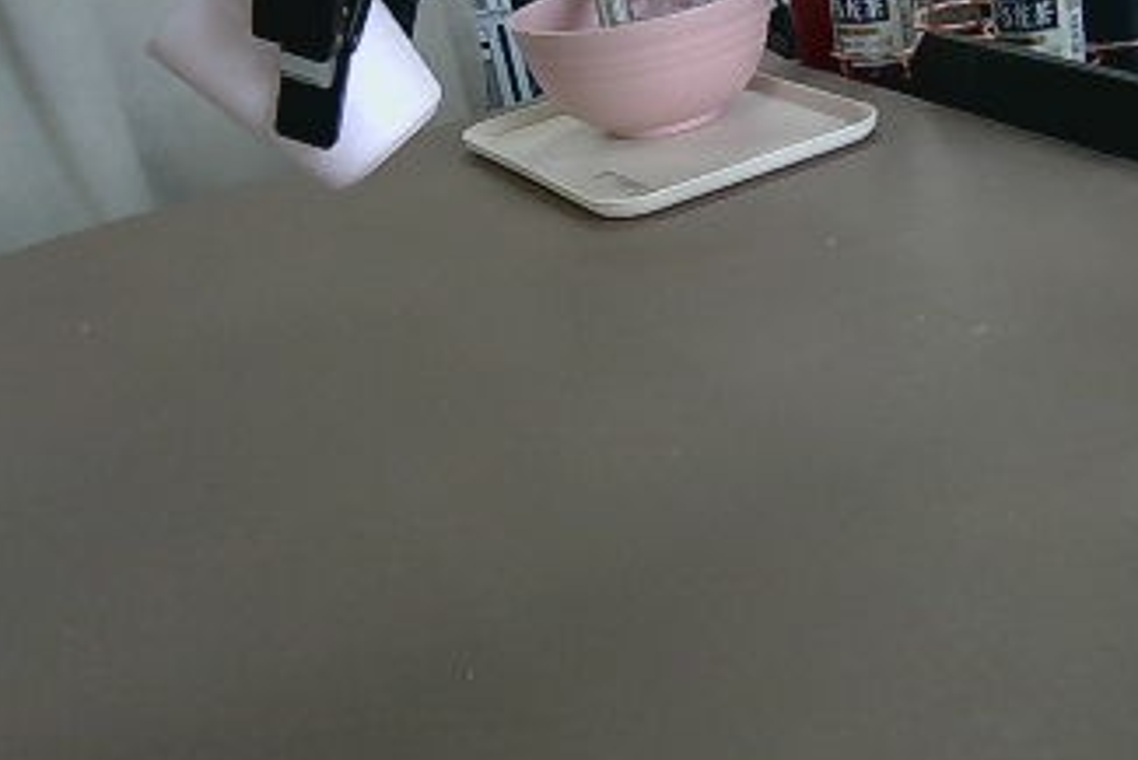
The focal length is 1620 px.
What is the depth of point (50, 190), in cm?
169.6
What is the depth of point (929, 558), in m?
0.610
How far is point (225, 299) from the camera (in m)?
1.035
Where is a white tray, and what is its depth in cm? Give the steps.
Pixel: (779, 124)
Endpoints: (513, 168), (874, 122)
Apparent size = sqrt((874 - 513)^2 + (168 - 122)^2) = 364 px
Physical size ≈ 25.9 cm
Depth = focal length * physical size / apparent size = 1620 * 25.9 / 364 = 115.3 cm
